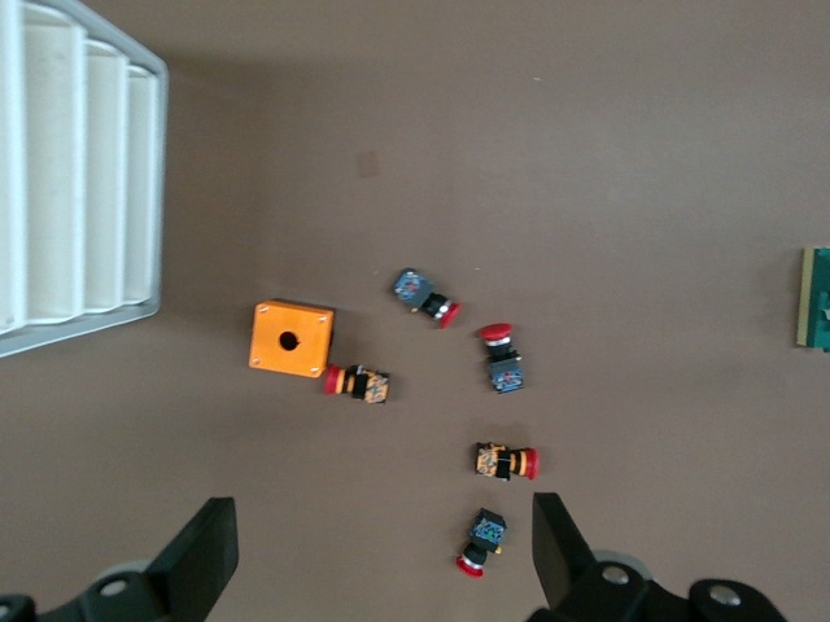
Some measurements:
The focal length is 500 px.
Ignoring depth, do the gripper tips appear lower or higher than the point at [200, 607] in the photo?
higher
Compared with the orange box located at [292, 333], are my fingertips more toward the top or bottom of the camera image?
bottom
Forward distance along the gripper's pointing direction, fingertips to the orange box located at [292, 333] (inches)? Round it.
15 inches
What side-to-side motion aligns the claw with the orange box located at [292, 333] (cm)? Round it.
left by 13 centimetres
